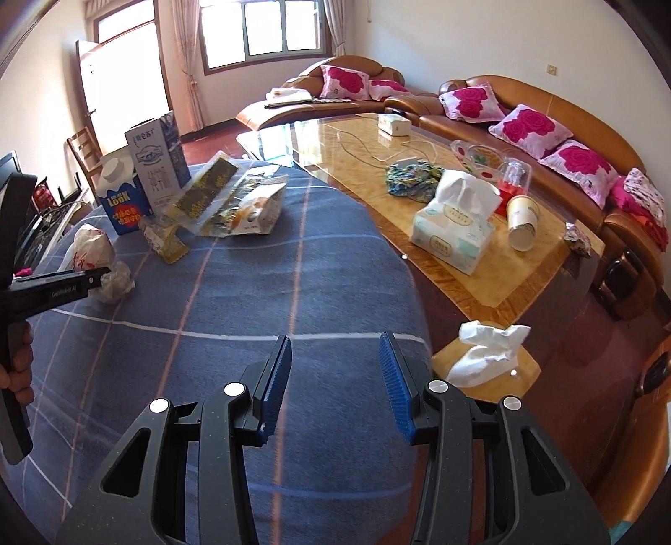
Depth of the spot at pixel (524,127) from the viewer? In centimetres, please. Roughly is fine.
110cm
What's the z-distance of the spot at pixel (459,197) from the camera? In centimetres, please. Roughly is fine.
38cm
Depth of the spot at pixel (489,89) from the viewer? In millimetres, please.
1352mm
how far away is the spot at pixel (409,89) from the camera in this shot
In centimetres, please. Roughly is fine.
238cm
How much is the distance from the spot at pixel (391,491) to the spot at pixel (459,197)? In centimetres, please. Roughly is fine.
41cm
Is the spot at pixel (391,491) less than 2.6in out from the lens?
no
